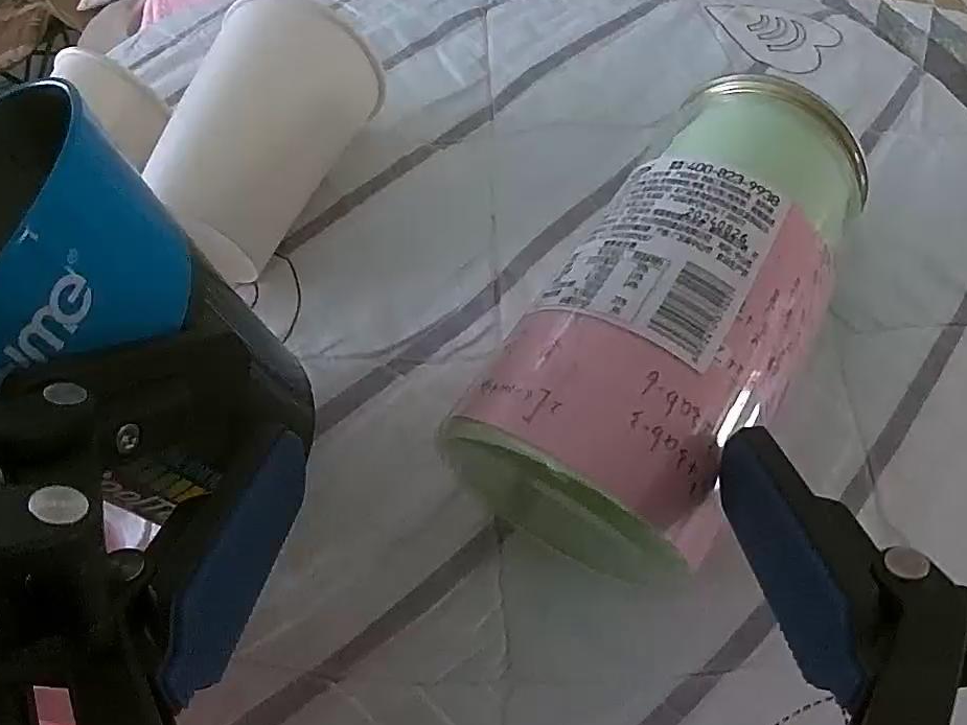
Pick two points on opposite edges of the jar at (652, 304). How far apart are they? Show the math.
Actual span ≈ 5.8 cm
Endpoints: (576, 249), (782, 397)
Span in pixels = √((782 − 576)² + (397 − 249)²) = 254 px
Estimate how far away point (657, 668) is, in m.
0.137
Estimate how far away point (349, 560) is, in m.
0.159
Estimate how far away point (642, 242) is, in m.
0.140
